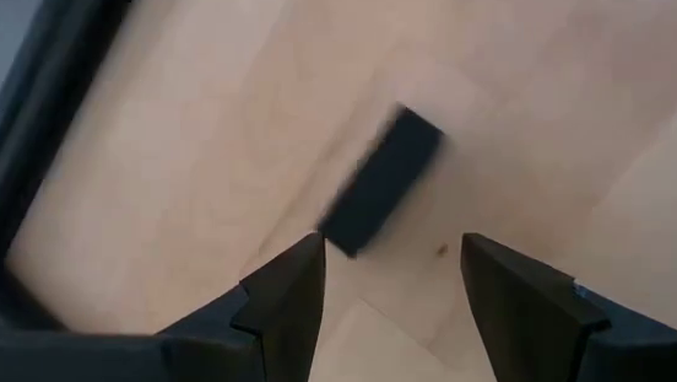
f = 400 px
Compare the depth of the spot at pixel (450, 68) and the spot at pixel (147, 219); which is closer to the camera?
The spot at pixel (450, 68)

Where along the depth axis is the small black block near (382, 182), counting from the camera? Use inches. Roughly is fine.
6 inches

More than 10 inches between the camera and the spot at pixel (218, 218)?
No

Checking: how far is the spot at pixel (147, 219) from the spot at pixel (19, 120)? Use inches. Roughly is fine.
3 inches

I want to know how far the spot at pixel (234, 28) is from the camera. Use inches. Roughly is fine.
7 inches

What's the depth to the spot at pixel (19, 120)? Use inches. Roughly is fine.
8 inches

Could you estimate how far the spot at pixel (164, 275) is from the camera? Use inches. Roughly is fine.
8 inches

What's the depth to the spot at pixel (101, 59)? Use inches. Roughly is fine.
8 inches

